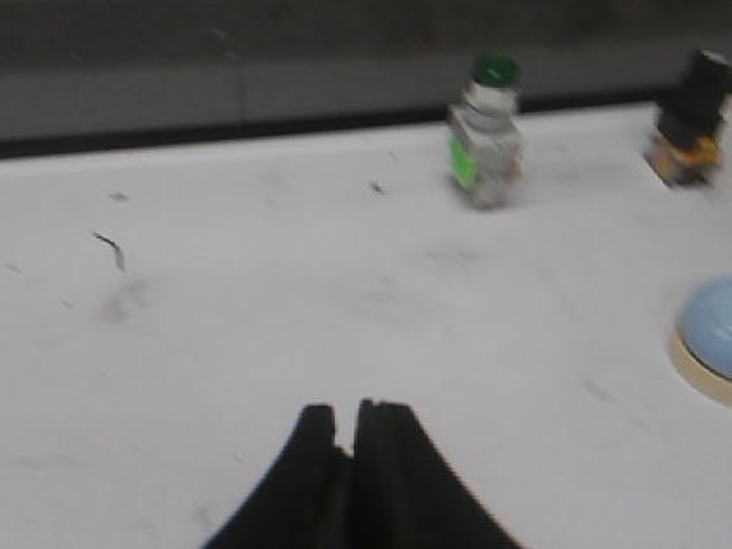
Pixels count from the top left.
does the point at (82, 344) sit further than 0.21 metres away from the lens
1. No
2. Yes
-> 2
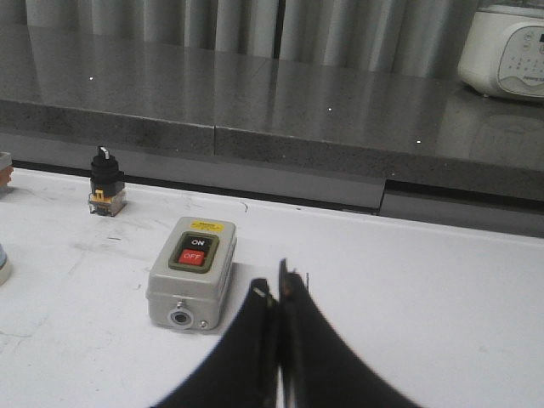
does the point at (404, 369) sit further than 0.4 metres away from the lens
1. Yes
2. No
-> 2
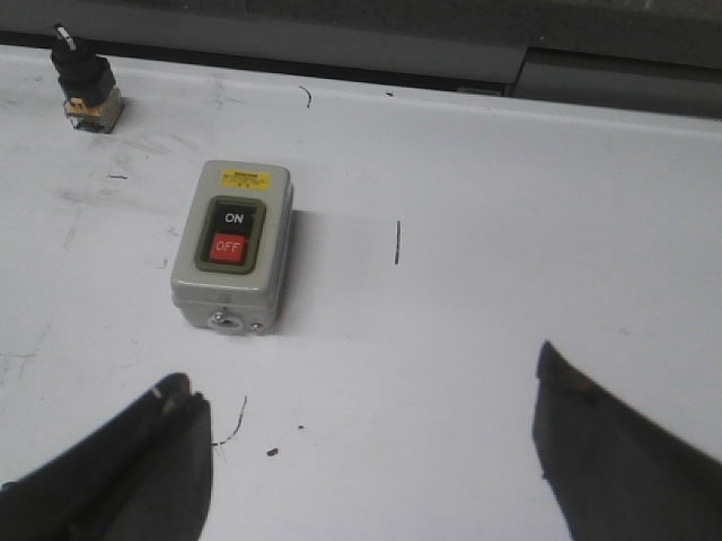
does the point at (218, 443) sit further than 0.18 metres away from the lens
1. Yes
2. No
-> 1
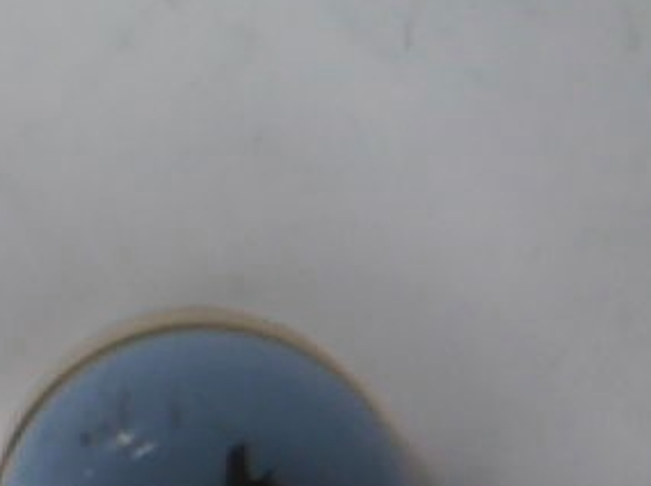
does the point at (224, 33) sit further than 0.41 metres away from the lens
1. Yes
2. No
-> 2
